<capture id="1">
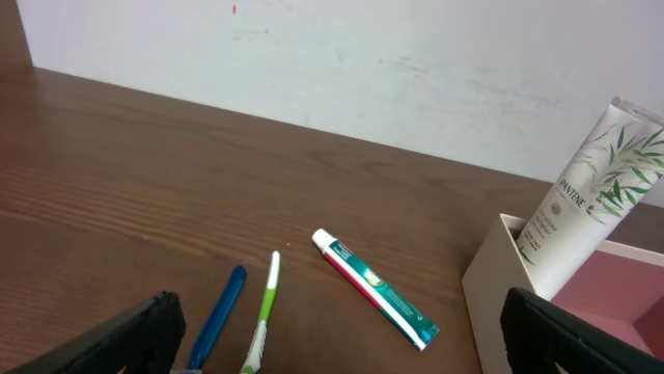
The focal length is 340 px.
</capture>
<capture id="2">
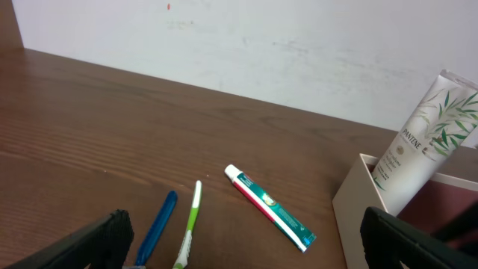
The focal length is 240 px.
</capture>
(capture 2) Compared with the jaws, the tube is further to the right in the image.
